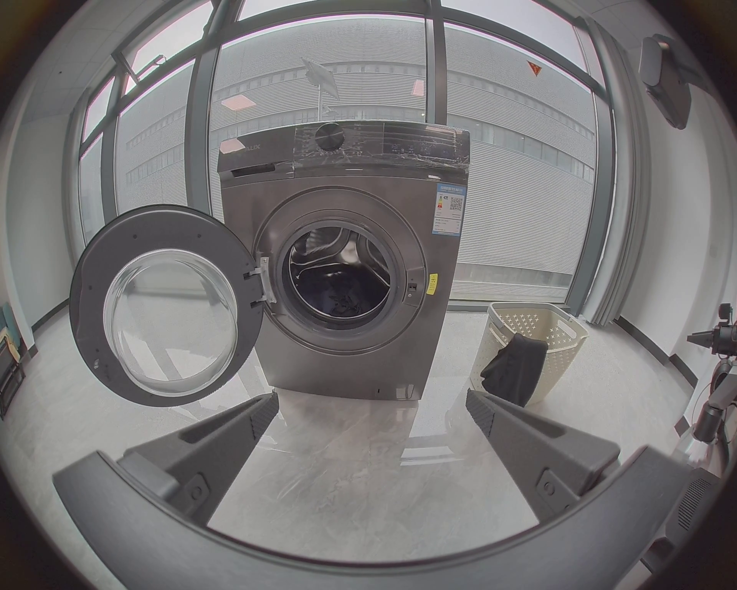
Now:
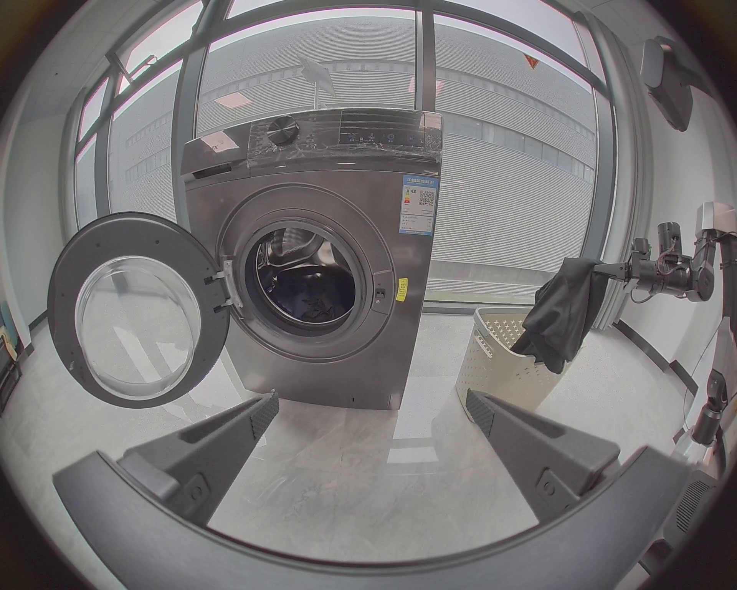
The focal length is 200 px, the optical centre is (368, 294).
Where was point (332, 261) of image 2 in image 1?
[355, 259]
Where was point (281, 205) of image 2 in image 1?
[323, 205]
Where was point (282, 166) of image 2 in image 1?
[326, 170]
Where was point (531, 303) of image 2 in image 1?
[533, 302]
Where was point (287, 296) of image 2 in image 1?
[311, 294]
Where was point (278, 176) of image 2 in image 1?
[323, 178]
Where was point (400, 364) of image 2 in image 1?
[425, 354]
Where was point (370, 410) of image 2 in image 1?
[393, 401]
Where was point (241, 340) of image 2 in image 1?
[271, 335]
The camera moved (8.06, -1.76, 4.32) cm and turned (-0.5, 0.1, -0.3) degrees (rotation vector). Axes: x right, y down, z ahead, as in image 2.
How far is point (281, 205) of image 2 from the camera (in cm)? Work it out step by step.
Same point in image 1: (323, 205)
Lens distortion: too large to triangulate
Depth by eye ≈ 37.1 cm
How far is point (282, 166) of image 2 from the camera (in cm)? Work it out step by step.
Same point in image 1: (326, 170)
Lens distortion: too large to triangulate
Depth by eye ≈ 32.5 cm
